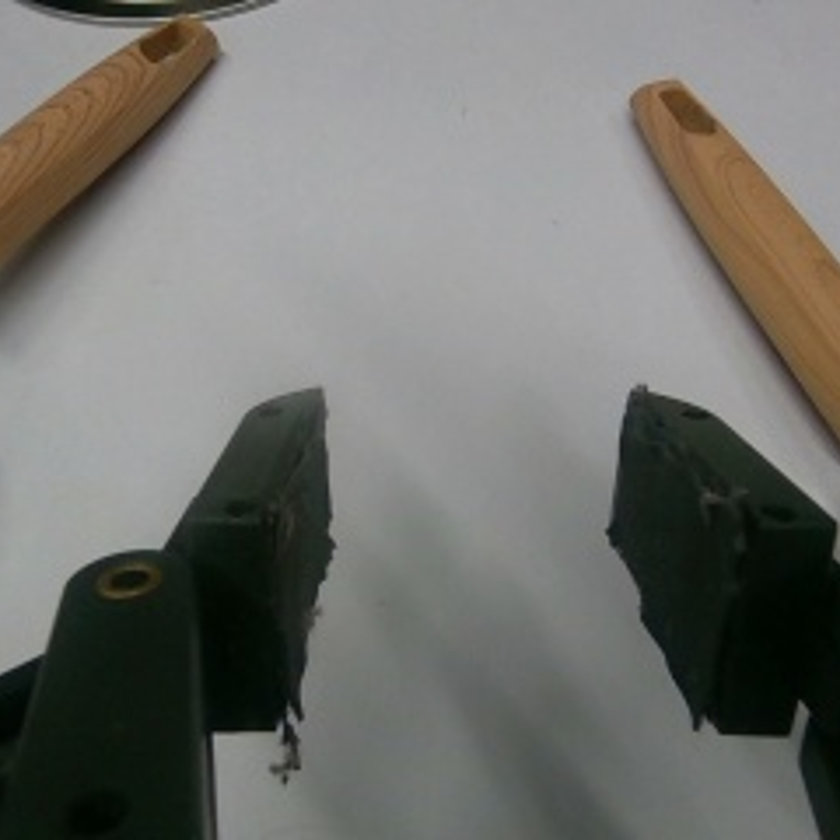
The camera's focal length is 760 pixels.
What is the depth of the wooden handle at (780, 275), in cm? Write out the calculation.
True size ≈ 2.0 cm
Edges: (747, 300), (823, 245)
Size in the image = sqrt((823 - 747)^2 + (300 - 245)^2) = 94 px
Depth = focal length * true size / size in the image = 760 * 2.0 / 94 = 16.2 cm
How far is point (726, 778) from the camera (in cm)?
13.6
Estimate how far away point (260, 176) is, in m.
0.213
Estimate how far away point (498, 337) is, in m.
0.184
